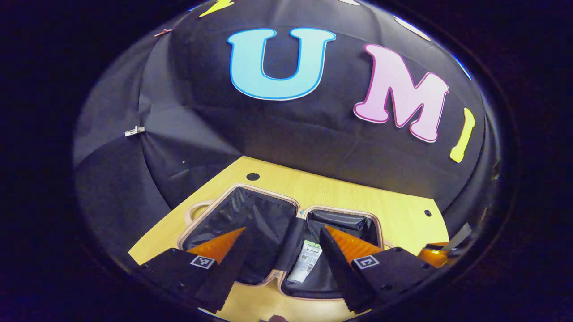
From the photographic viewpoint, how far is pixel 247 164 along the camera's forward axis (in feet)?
2.247

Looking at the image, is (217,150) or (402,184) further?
(217,150)

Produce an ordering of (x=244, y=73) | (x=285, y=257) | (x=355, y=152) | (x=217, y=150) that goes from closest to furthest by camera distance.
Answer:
(x=285, y=257) < (x=244, y=73) < (x=355, y=152) < (x=217, y=150)

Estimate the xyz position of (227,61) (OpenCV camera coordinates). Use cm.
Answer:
(-19.6, -38.5, 33.0)

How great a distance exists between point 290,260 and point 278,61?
55.9cm

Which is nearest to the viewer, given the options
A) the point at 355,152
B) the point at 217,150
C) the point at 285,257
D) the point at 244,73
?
the point at 285,257

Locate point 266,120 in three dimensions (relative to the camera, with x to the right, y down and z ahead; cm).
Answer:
(-7.1, -17.1, 48.6)

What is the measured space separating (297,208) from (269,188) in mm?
199

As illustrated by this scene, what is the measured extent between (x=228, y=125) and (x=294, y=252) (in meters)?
0.563

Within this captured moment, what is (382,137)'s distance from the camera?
0.386 metres

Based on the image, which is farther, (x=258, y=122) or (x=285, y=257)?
(x=258, y=122)

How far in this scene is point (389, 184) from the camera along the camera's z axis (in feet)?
1.682

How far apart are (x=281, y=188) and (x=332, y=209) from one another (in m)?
0.237

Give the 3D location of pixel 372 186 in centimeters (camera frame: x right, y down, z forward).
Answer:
(38.8, 12.0, 55.6)

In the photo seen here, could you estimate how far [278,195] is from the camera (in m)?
0.420

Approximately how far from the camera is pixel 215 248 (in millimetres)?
87

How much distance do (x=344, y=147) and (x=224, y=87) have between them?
1.600ft

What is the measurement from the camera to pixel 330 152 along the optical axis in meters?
0.502

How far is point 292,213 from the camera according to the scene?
37.7 cm

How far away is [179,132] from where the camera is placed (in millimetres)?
525

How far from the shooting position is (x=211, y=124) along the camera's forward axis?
567mm

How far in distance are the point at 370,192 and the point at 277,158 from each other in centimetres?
45.8

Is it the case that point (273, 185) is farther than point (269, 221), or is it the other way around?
point (273, 185)
